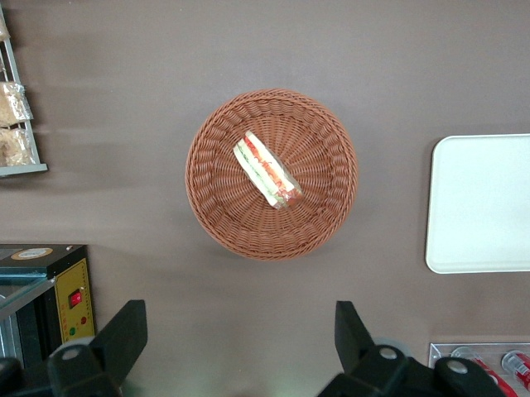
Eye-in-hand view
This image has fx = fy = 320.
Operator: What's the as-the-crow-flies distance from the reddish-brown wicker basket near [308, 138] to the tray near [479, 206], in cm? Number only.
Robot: 35.0
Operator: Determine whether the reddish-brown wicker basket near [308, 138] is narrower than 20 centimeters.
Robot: No
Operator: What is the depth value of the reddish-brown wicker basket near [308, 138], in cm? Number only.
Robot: 57.1
